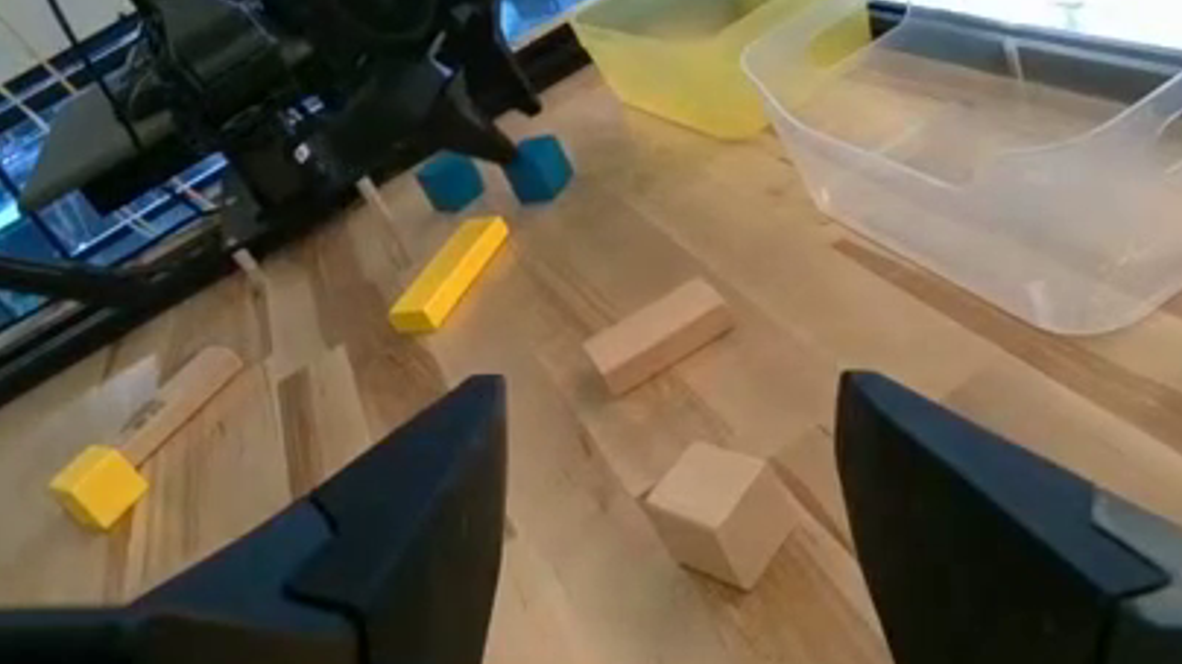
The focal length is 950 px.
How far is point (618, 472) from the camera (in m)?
0.365
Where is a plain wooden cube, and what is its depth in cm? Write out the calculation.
Location: (724, 510)
Edge pixels: (667, 473), (777, 551)
Size in the image = sqrt((777 - 667)^2 + (551 - 473)^2) = 135 px
Real size: about 4.2 cm
Depth = focal length * real size / size in the image = 950 * 4.2 / 135 = 29.6 cm
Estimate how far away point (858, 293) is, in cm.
39.2
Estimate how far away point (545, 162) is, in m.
0.596
